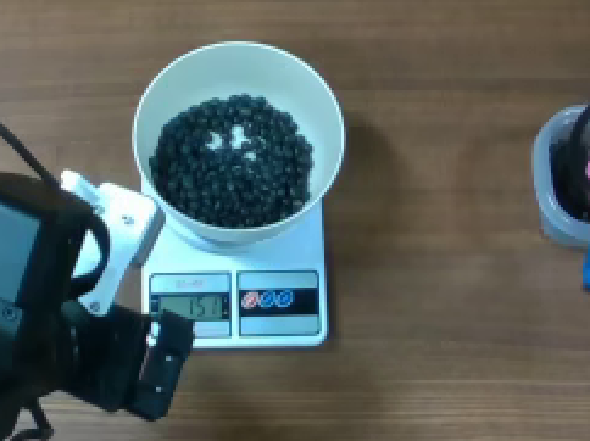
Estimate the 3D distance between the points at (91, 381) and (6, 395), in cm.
15.1
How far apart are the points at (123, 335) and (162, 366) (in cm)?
3.4
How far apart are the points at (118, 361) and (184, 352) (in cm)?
4.1
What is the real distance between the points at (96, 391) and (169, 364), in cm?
4.7
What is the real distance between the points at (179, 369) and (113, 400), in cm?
4.4
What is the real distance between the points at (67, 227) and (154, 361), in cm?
14.4
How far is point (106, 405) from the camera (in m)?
0.675
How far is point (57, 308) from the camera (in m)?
0.587
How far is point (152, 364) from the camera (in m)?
0.682
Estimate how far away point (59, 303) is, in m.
0.587
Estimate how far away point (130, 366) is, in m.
0.665
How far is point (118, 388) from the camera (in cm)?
67.0
